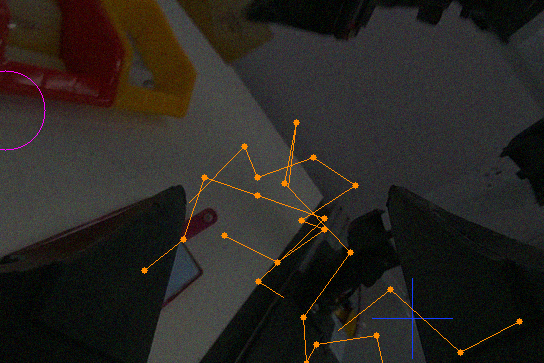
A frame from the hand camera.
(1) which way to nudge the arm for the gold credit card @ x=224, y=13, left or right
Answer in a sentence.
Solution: With respect to the fingers, the gold credit card @ x=224, y=13 is located on the left.
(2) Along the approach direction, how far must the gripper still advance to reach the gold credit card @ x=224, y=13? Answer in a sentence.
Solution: Along the tool axis, the gold credit card @ x=224, y=13 sits beyond the tool tip by 189 mm.
